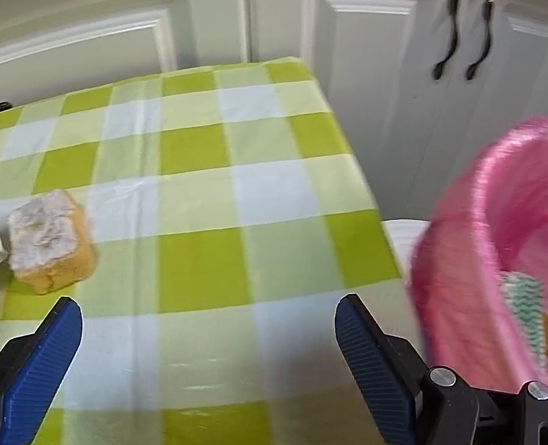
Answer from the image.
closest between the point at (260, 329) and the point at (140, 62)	the point at (260, 329)
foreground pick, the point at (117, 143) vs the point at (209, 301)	the point at (209, 301)
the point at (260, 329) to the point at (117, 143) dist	20.4 cm
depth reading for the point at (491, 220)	26.1 cm
